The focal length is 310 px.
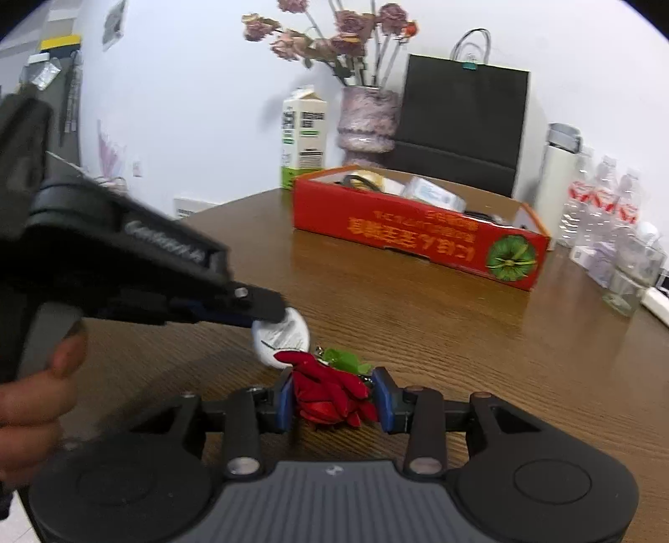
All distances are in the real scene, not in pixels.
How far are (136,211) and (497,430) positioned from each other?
0.410 ft

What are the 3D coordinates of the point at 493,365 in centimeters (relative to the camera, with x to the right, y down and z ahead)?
(12.2, 5.0, 21.5)

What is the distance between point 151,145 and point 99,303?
1476mm

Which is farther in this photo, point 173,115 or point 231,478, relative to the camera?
point 173,115

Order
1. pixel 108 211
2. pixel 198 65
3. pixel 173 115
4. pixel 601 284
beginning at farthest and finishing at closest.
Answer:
pixel 173 115, pixel 198 65, pixel 601 284, pixel 108 211

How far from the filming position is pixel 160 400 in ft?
0.55

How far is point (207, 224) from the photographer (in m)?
0.43

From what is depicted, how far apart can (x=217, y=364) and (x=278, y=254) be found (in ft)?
0.59

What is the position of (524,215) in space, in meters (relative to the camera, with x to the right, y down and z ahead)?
(0.304, -0.138, 0.421)

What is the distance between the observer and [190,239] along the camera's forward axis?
0.10 metres

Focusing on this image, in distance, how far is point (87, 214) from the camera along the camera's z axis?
0.07 metres

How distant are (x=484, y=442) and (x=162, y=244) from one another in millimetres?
116

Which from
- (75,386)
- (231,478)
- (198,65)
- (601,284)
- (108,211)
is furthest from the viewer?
(198,65)

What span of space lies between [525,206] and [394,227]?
0.27m

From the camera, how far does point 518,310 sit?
288 millimetres

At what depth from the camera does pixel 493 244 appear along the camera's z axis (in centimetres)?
31.4

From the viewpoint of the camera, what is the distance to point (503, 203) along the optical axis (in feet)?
1.56

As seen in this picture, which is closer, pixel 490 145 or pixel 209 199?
pixel 490 145

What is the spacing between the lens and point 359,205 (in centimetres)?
36.6

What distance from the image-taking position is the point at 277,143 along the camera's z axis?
0.84m

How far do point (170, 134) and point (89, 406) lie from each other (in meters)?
1.30

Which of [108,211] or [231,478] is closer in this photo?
[231,478]

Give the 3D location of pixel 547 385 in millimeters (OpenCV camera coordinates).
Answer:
(165, 66, 196)
